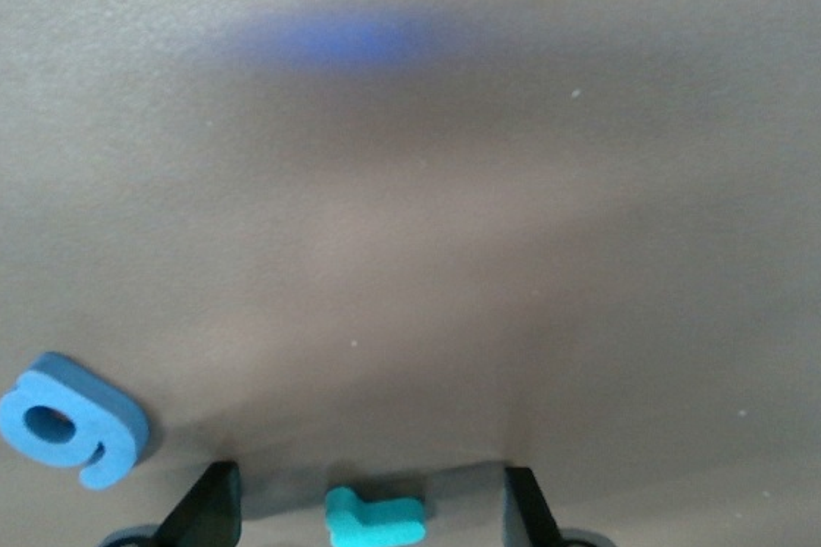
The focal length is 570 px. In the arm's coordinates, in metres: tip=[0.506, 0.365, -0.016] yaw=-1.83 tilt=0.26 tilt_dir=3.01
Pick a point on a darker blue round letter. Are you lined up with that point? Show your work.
Darker blue round letter: at (68, 420)
Going straight down, the gripper lands at: (375, 488)
Offset right in the picture ≈ -0.075 m
Offset up in the picture ≈ 0.033 m
Picture right, in the arm's axes = (cos(yaw), sin(yaw)) = (cos(-1.83), sin(-1.83)) = (-0.256, -0.967)
Picture up, in the arm's axes = (-sin(yaw), cos(yaw)) = (0.967, -0.256)
Move = offset right * picture right + offset up * picture up = -0.075 * (-0.256, -0.967) + 0.033 * (0.967, -0.256) = (0.051, 0.064) m
Goal = tip + move = (0.506, 0.365) + (0.051, 0.064) = (0.557, 0.429) m
Length of the move = sqrt(0.051^2 + 0.064^2) = 0.082 m
Lined up (within 0.02 m)? 0.082 >= 0.02, so no
